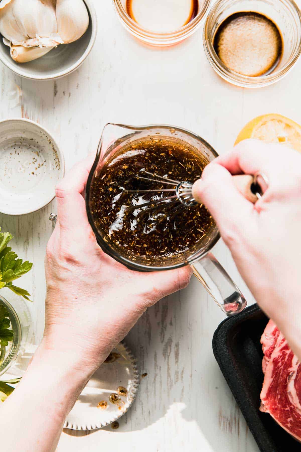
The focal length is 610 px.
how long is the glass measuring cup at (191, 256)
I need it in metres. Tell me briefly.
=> The actual length of the glass measuring cup at (191, 256) is close to 0.160 m.
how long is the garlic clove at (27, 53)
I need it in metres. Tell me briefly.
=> The actual length of the garlic clove at (27, 53) is close to 0.036 m.
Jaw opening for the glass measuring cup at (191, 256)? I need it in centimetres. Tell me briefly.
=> The width across the glass measuring cup at (191, 256) works out to 10.5 cm.
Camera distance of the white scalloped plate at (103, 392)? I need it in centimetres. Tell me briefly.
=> The distance from the camera to the white scalloped plate at (103, 392) is 55.1 cm.
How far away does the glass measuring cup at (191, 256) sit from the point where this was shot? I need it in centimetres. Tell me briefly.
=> The glass measuring cup at (191, 256) sits 44.0 cm from the camera.
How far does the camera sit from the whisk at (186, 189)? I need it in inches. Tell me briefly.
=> Along the camera's viewing axis, the whisk at (186, 189) is 16.4 in out.
